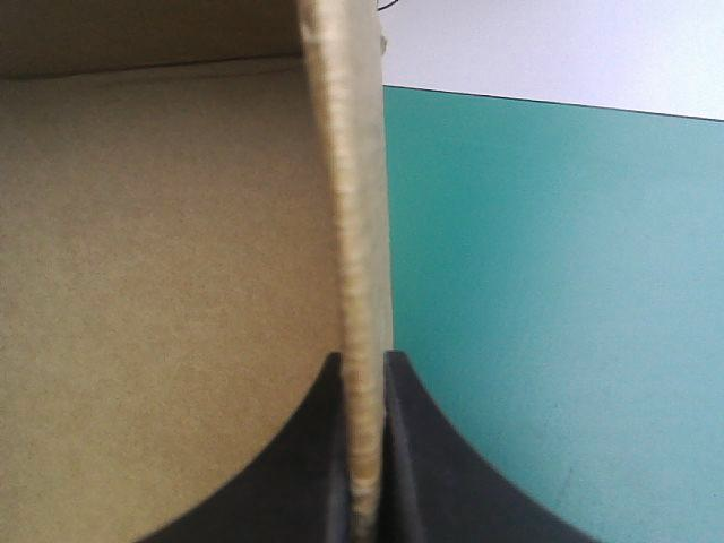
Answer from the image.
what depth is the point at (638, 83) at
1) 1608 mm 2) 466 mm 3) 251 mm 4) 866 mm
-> 2
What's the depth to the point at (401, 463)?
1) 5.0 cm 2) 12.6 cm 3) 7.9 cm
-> 3
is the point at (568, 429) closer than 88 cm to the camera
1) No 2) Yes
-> 2
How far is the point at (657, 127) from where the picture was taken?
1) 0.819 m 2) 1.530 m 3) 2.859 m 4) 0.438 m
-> 4
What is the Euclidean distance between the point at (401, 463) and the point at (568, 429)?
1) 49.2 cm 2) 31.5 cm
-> 2
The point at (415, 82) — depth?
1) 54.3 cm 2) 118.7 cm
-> 1
